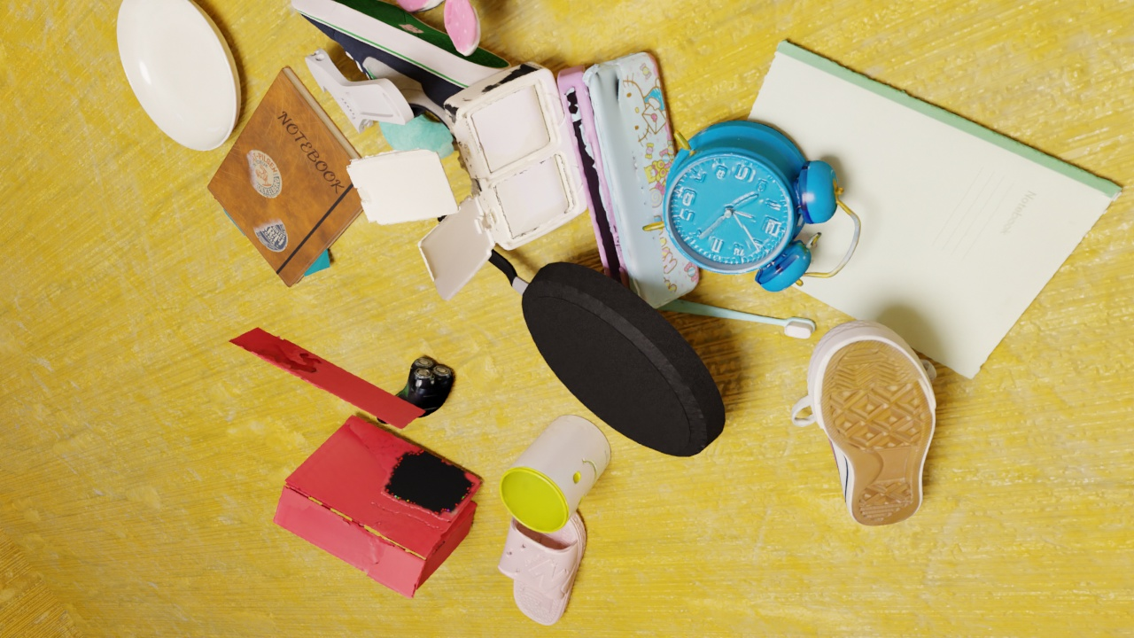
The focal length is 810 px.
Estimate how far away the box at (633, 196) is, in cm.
69.4
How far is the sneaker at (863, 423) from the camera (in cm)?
67.2
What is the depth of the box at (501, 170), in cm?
67.7
